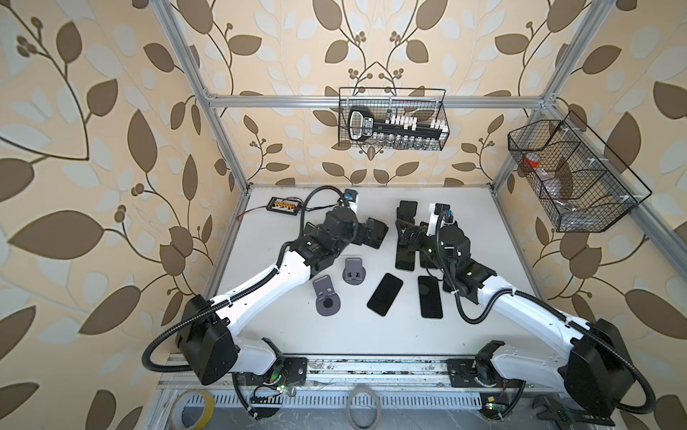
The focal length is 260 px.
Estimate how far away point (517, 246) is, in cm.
107.7
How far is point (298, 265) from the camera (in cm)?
52.0
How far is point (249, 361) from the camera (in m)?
0.554
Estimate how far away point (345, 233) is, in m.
0.596
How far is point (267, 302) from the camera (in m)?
0.477
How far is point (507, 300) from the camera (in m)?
0.518
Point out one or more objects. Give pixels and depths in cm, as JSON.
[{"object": "grey round stand", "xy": [354, 273], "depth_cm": 90.0}, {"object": "dark round stand", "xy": [328, 302], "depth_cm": 87.7}, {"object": "black rear phone stand", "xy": [406, 212], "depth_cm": 104.3}, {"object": "black red cable", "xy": [262, 206], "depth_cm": 114.4}, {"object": "red cap bottle in basket", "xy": [534, 160], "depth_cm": 89.6}]
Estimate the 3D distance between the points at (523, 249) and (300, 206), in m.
0.945
